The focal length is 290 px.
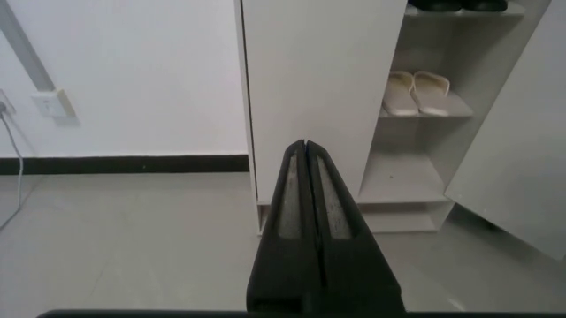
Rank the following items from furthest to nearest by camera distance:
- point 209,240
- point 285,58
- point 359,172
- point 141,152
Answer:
point 141,152
point 209,240
point 359,172
point 285,58

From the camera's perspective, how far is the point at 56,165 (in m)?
0.99

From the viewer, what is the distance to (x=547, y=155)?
54.9 cm

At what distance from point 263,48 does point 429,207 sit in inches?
26.97

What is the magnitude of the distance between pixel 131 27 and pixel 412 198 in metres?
0.84

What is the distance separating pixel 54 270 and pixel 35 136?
1.457 ft

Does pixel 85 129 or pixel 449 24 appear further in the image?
pixel 85 129

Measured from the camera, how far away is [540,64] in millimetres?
501

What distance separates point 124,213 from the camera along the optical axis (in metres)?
0.90

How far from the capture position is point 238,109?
34.25 inches

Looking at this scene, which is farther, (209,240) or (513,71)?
(209,240)

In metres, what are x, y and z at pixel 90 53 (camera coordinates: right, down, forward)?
(-0.500, -0.287, 0.760)

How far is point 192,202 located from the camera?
919 mm

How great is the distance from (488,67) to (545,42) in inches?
4.88

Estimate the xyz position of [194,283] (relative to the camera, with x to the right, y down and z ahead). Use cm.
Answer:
(-22.1, 30.7, 73.7)

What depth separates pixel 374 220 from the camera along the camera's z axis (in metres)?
0.84

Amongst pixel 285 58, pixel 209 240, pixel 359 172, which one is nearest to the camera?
pixel 285 58

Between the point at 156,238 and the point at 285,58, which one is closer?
the point at 285,58

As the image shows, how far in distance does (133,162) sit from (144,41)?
420 mm

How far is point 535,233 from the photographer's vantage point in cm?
62.8

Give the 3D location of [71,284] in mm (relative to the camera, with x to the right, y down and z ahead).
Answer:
(-534, 313, 736)

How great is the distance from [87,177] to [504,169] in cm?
121.0

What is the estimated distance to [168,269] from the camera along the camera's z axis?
760 mm
